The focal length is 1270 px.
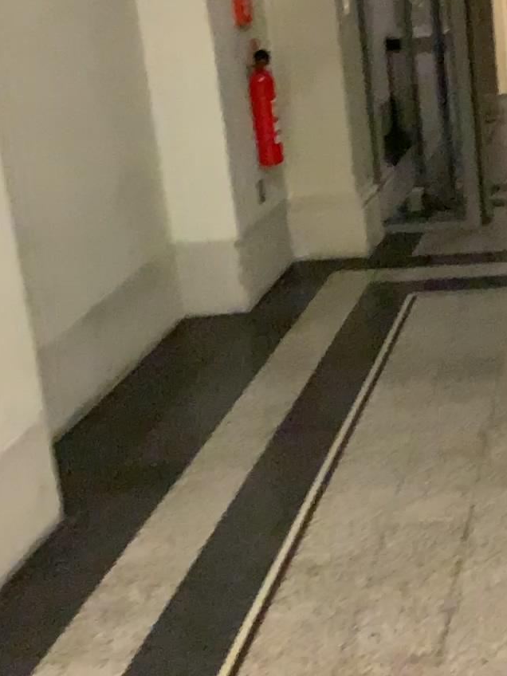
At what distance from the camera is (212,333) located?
500 cm

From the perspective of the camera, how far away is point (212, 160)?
4.99 meters

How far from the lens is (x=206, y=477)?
359 cm

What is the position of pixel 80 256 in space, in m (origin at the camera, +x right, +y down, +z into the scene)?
(-0.59, -0.28, 4.43)

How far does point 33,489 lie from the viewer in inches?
132

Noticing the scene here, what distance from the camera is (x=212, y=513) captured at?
3.36m

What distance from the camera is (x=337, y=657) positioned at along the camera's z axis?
263 cm

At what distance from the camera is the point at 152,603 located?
9.66 ft

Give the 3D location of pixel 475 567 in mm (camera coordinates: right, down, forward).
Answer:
(507, 523, 2911)

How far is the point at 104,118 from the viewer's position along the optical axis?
15.4ft

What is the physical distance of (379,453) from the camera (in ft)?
11.9
